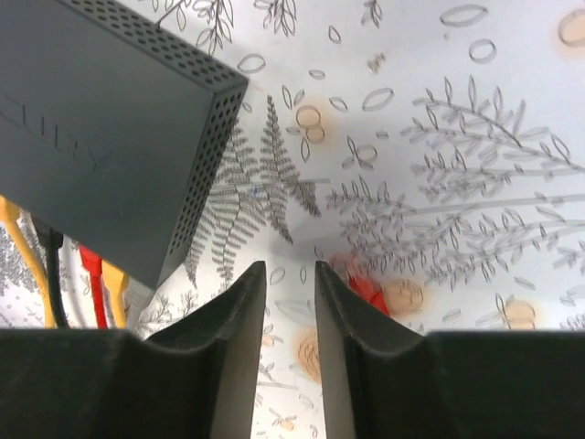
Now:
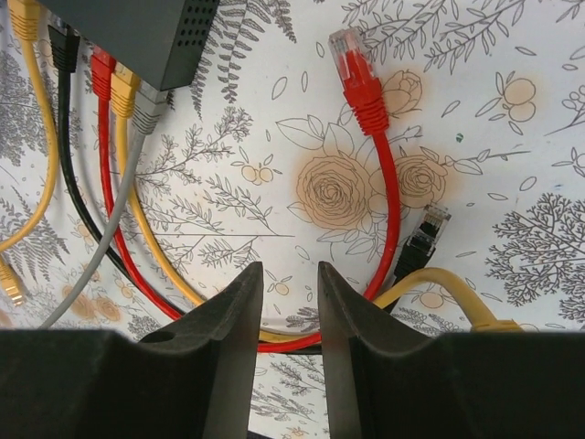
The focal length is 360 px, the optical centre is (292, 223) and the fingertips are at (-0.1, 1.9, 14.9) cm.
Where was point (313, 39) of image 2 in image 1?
[311, 244]
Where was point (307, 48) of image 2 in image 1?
[305, 249]
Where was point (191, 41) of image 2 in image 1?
[183, 241]
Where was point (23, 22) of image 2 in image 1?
[5, 208]
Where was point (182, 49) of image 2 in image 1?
[175, 253]
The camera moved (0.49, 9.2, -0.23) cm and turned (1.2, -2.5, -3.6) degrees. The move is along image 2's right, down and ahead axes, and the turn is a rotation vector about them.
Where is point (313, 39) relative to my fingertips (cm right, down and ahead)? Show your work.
Match in image 1: (311, 244)
Lens distortion: small
Corrected for the turn = (311, 244) rotated by (-1.2, 2.5, 3.6) degrees = (325, 253)
Shift in y = 253 - 39 = 214 px
Pixels from centre = 253 - 223 = 30 px
Depth = (focal length × move down - pixels from centre × move ahead) / shift = (360 × 9.2 - 30 × (-0.23)) / 214 = (3312 - (-6.9)) / 214 = 3318.9 / 214 = 15.5 cm
Right of the camera = (x - centre x) × depth / focal length = (313 - 292) × 15.5 / 360 = 0.9 cm
Down from the camera = (y - centre y) × depth / focal length = (39 - 223) × 15.5 / 360 = -7.9 cm
Offset = (right, down, depth) - fingertips = (0.9, -7.9, 15.5) - (-0.1, 1.9, 14.9) = (1.0, -9.8, 0.6) cm
Would the fingertips close on that exact spot? no
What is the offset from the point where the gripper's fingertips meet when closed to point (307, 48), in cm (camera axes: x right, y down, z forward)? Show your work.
Match in image 1: (305, 249)
Lens distortion: small
Corrected for the turn = (305, 249) rotated by (-1.2, 2.5, 3.6) degrees = (319, 258)
Shift in y = 258 - 48 = 210 px
Pixels from centre = 258 - 223 = 35 px
Depth = (focal length × move down - pixels from centre × move ahead) / shift = (360 × 9.2 - 35 × (-0.23)) / 210 = (3312 - (-8.05)) / 210 = 3320.05 / 210 = 15.8 cm
Right of the camera = (x - centre x) × depth / focal length = (307 - 292) × 15.8 / 360 = 0.7 cm
Down from the camera = (y - centre y) × depth / focal length = (48 - 223) × 15.8 / 360 = -7.7 cm
Offset = (right, down, depth) - fingertips = (0.7, -7.7, 15.8) - (-0.1, 1.9, 14.9) = (0.8, -9.6, 0.9) cm
Would the fingertips close on that exact spot? no
